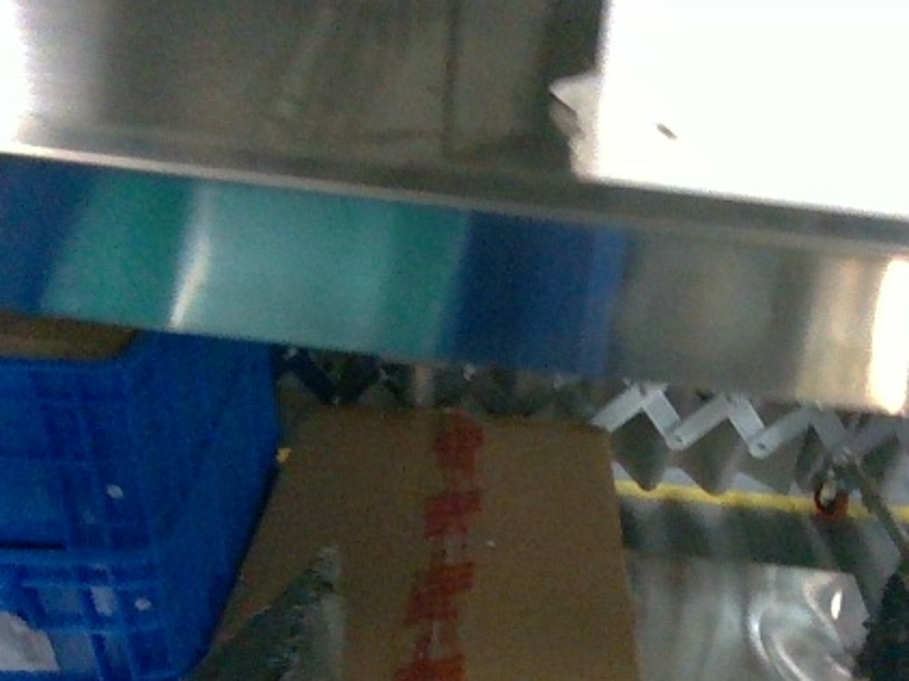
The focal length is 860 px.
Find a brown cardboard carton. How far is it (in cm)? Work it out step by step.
Location: (474, 529)
Edge pixels: (268, 511), (636, 668)
Size in the image = sqrt((636 - 268)**2 + (668 - 511)**2) = 400 px
Real size ~ 41.2 cm
Depth = focal length * real size / size in the image = 860 * 41.2 / 400 = 88.6 cm
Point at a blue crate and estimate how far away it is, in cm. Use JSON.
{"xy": [87, 630], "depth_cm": 62.3}
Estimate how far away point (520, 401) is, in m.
1.074
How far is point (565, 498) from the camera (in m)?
0.972
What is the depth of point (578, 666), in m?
0.772
